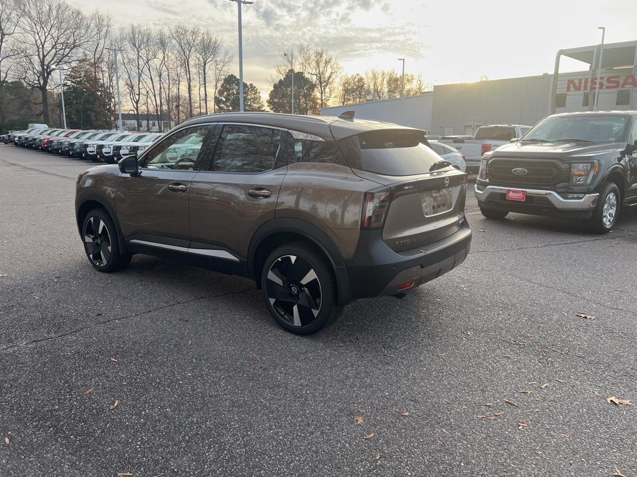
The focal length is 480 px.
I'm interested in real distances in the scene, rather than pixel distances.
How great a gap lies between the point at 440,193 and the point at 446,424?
1922mm

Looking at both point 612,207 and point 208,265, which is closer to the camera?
point 208,265

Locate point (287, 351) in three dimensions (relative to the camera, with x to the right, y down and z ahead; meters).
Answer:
(-0.23, 0.84, 3.60)

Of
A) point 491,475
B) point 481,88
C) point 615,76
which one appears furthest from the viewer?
point 481,88

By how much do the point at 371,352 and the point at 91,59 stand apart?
74.0 meters

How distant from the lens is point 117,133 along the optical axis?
28594mm

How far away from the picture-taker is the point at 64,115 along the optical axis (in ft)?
202

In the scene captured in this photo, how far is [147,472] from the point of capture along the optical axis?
233 cm

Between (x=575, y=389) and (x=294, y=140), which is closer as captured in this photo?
(x=575, y=389)

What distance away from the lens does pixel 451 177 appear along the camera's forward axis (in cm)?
412

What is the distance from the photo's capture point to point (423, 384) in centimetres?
315

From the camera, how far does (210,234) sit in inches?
169

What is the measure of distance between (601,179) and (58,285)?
765 centimetres

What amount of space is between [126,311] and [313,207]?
2033 mm

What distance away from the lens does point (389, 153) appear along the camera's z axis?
3830mm

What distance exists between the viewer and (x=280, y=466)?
93.3 inches

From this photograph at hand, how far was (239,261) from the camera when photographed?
413 cm

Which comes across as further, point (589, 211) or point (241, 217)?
point (589, 211)

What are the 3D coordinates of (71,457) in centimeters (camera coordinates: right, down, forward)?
(-123, 110, 242)

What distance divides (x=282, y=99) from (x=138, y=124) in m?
22.3

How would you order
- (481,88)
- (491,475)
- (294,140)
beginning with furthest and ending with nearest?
1. (481,88)
2. (294,140)
3. (491,475)

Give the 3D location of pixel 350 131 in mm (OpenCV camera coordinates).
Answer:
(246, -823, 3705)

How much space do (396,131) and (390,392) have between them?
209 cm
